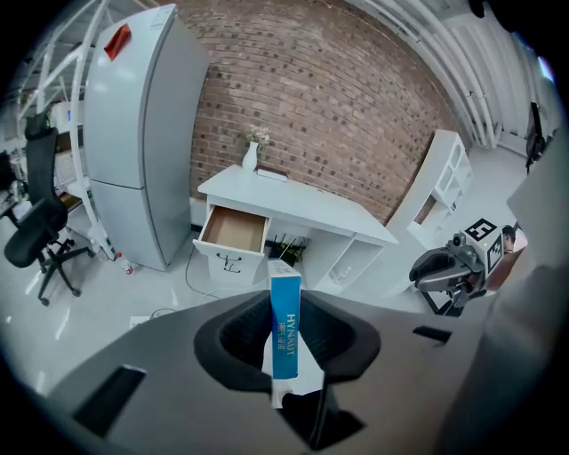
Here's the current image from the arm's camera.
(1) i need the depth for the point at (177, 250)
Solution: 100.9 centimeters
(2) How far does the open drawer at (234, 229) lie from the point of view of this shot?
Solution: 74.3 centimeters
(3) The point at (340, 277) or the point at (390, 223): which one is farther away from the camera?
Solution: the point at (390, 223)
(4) Of the two, the point at (364, 157) and the point at (201, 234), which is closest to the camera?
Solution: the point at (201, 234)
(5) distance from camera to the point at (194, 214)?
Solution: 118.2 centimeters
(6) Give the depth of the point at (388, 291) relative to the camera.
Solution: 129.2 centimeters
